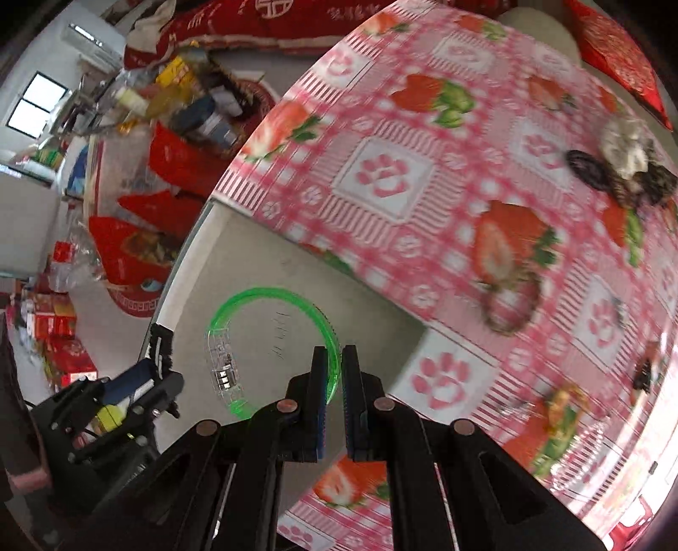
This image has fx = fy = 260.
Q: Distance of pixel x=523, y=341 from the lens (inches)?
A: Its depth is about 6.5 in.
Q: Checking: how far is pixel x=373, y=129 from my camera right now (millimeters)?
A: 219 mm from the camera.
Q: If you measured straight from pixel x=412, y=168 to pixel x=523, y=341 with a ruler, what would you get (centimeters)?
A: ~17.4 cm
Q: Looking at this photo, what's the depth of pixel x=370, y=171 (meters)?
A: 0.215 m.
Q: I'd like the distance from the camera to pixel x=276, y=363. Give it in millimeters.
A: Somewhere near 211 mm.
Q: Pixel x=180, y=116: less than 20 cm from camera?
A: No.
